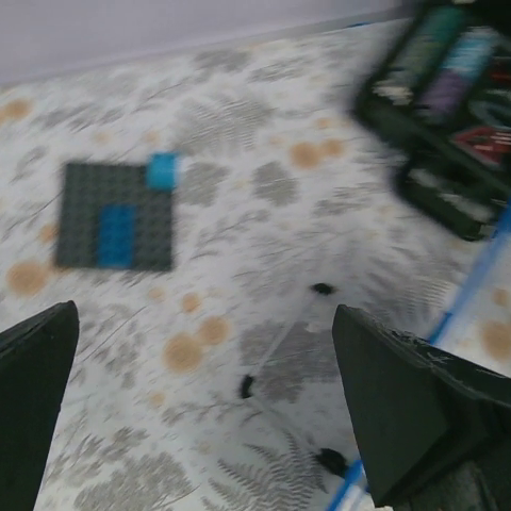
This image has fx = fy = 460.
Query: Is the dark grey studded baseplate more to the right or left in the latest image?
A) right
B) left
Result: B)
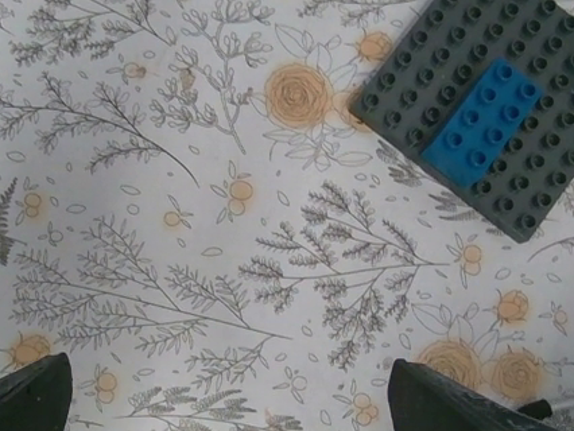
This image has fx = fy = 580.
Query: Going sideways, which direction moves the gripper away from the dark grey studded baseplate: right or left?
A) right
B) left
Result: B)
